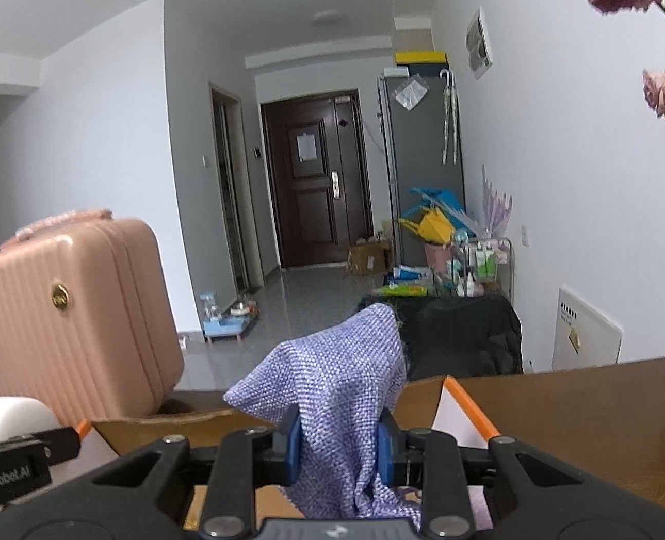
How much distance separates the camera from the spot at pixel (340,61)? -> 4141 mm
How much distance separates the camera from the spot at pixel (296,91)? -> 4302 mm
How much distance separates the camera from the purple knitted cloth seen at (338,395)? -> 122 mm
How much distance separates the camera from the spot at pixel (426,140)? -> 2673 mm
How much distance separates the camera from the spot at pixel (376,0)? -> 2840 mm
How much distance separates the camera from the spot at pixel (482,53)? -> 1678 mm
